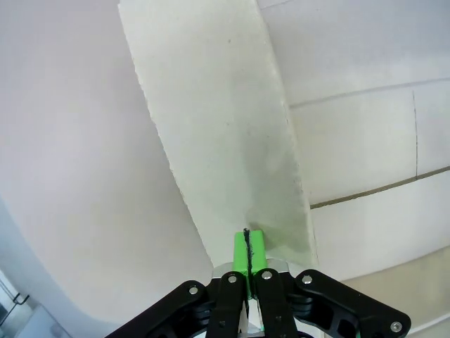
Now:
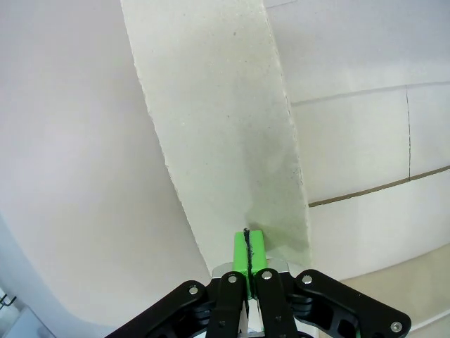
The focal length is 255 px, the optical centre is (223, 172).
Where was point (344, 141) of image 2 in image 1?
[348, 140]
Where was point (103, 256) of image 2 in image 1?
[110, 256]
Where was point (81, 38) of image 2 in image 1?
[82, 42]
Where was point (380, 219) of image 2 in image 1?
[387, 219]
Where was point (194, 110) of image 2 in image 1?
[190, 116]
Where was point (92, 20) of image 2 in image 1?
[91, 23]
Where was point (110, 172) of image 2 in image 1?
[115, 174]
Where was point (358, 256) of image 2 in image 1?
[365, 256]
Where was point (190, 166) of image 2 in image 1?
[188, 172]
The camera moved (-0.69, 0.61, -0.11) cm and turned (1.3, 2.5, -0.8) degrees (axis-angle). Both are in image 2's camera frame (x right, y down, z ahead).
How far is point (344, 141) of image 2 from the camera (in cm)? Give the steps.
Same point in image 1: (348, 140)
Lens distortion: too large to triangulate
Estimated depth ≈ 20.9 cm
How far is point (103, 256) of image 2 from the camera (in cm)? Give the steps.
Same point in image 1: (110, 256)
Lens distortion: too large to triangulate
Estimated depth ≈ 30.8 cm
